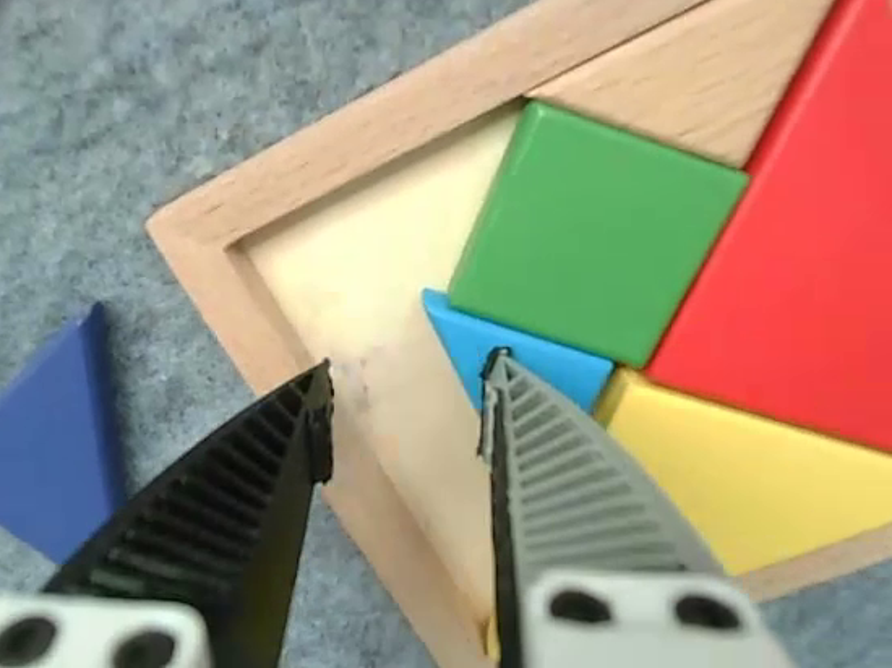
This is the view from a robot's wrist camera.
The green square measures four centimetres across.
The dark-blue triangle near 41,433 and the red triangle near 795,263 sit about thirteen centimetres from each other.
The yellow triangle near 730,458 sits thirteen centimetres from the camera.
